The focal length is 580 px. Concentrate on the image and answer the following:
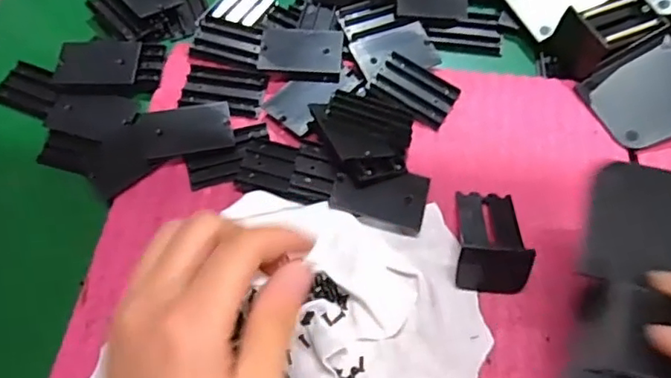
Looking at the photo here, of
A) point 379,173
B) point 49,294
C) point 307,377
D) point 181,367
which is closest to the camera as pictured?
point 181,367

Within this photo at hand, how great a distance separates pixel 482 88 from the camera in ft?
1.288

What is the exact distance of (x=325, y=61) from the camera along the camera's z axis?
1.258 feet

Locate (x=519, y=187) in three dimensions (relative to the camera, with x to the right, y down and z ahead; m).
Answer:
(0.113, -0.001, 0.356)

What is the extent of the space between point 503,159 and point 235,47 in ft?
0.644

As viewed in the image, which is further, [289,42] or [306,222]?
[289,42]

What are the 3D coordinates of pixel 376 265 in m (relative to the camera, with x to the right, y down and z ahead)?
(0.023, 0.043, 0.323)

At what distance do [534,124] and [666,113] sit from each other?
8.1cm

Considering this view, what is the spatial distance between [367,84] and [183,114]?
120 millimetres

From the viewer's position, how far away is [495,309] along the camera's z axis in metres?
0.323

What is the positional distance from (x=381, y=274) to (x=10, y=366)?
279 mm

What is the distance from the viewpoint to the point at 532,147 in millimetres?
371

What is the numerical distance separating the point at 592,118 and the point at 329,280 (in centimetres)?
20.3

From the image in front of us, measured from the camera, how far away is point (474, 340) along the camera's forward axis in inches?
12.40

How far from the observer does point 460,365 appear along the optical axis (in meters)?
0.309

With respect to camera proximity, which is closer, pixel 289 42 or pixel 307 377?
pixel 307 377

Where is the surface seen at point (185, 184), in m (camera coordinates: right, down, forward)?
(-0.093, -0.003, 0.361)

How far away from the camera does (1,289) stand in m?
0.413

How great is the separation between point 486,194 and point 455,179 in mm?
21

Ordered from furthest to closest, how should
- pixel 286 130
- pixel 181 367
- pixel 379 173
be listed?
pixel 286 130, pixel 379 173, pixel 181 367

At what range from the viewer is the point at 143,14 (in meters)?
0.408

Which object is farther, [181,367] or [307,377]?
[307,377]

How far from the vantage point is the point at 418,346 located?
313 mm
